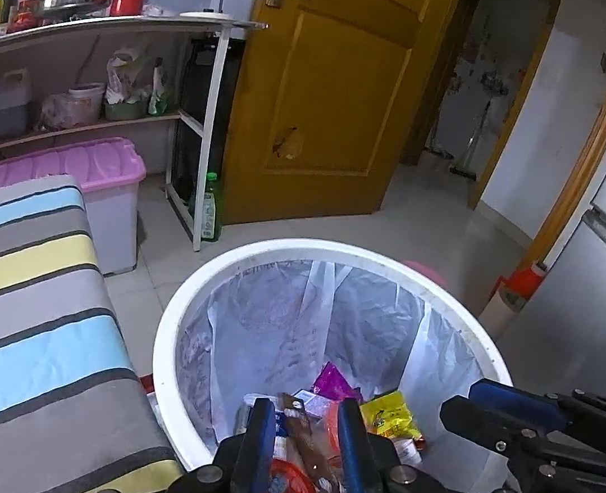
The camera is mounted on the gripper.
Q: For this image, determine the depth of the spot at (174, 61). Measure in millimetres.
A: 1068 millimetres
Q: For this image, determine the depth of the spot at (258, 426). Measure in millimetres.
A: 92 millimetres
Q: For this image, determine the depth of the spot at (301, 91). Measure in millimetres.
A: 1108 millimetres
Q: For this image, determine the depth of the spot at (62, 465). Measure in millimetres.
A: 104 millimetres
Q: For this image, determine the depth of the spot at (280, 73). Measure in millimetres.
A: 1030 millimetres
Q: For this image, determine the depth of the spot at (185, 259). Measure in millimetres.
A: 1064 millimetres
